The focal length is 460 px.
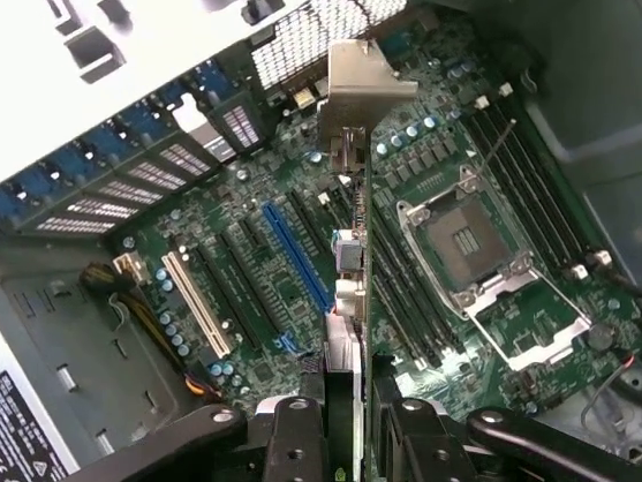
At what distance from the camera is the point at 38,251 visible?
0.852ft

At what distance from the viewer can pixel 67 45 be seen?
0.323 metres

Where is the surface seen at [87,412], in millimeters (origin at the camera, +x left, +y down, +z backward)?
(117, 86, -226)

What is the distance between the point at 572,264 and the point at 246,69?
10.47 inches

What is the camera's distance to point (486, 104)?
327 mm

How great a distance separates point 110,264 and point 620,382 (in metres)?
0.404

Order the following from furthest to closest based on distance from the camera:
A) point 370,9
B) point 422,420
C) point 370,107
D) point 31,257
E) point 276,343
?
point 276,343 > point 370,9 > point 31,257 > point 370,107 > point 422,420

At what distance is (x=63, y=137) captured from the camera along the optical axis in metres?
0.195

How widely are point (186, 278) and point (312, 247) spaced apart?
9.6cm

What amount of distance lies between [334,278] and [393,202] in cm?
7.3

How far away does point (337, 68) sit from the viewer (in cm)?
12.2

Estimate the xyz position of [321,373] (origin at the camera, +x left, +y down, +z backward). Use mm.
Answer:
(0, 40, -137)

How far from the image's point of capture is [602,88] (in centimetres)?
26.9

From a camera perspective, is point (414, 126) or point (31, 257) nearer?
point (31, 257)

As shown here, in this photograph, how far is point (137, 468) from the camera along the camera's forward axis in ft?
0.268

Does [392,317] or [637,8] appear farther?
[392,317]

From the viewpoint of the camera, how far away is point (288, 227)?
13.56 inches

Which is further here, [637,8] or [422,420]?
[637,8]

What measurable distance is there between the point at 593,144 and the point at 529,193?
0.180 feet

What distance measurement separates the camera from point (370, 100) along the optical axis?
12.4cm

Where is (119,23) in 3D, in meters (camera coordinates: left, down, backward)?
(0.162, -0.175, -0.361)

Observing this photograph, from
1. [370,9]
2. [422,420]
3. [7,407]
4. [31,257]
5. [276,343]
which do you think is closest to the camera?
[422,420]

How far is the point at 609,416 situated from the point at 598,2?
0.998 ft
